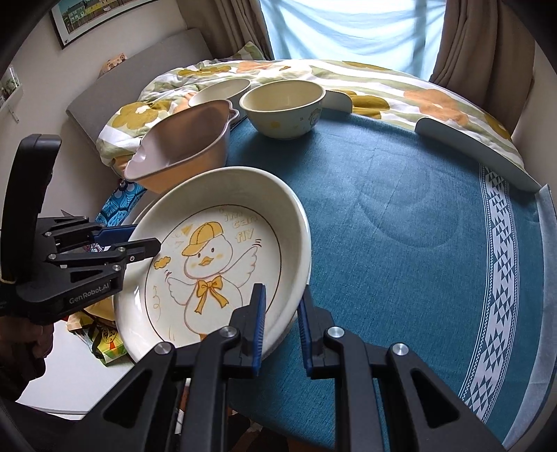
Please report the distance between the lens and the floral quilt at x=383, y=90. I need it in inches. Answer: About 24.0 inches.
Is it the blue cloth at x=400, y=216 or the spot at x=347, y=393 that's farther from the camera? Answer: The blue cloth at x=400, y=216.
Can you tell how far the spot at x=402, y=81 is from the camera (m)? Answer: About 0.618 metres.
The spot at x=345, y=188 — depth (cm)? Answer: About 20.6 centimetres.
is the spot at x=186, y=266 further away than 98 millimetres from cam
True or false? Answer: True.
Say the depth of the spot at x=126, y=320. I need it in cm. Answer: About 12.1 centimetres.
